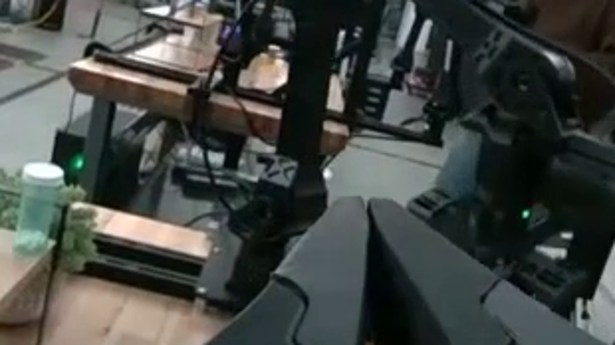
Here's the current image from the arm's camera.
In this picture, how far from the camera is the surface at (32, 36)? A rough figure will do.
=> Approx. 521 centimetres
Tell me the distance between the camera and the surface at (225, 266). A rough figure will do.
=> Approx. 78 centimetres
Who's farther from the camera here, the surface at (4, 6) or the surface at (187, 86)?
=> The surface at (4, 6)
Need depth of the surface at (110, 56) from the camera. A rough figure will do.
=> Approx. 188 centimetres
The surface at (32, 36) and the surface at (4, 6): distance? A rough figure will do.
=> Approx. 33 centimetres
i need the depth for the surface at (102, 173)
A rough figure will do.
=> Approx. 199 centimetres
